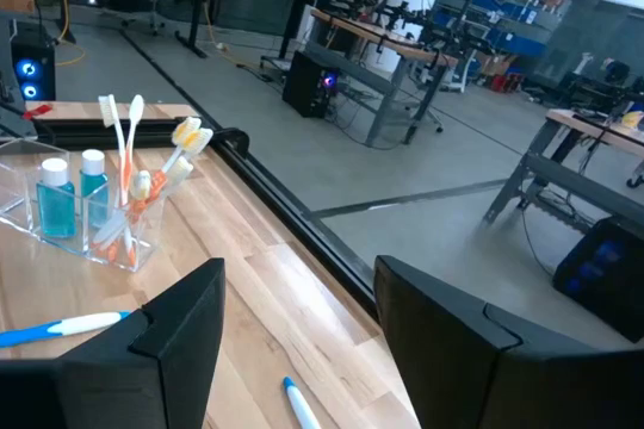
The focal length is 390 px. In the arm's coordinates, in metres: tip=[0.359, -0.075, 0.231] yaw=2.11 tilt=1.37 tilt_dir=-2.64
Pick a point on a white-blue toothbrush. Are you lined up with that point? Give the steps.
White-blue toothbrush: pixel (69, 327)
Where the gripper would land if lowered straight down: below the picture
Offset right in the picture ≈ -0.142 m
Offset up in the picture ≈ 0.150 m
Picture right, in the arm's axes = (cos(yaw), sin(yaw)) = (cos(2.11), sin(2.11)) = (-0.513, 0.858)
Picture up, in the arm's axes = (-sin(yaw), cos(yaw)) = (-0.858, -0.513)
Move = offset right · picture right + offset up · picture up = -0.142 · (-0.513, 0.858) + 0.150 · (-0.858, -0.513) = (-0.056, -0.199) m
Target = tip + move = (0.359, -0.075) + (-0.056, -0.199) = (0.303, -0.274) m
Distance to move = √((-0.056)² + (-0.199)²) = 0.207 m
Lined up (within 0.02 m)? 0.207 ≥ 0.02, so no
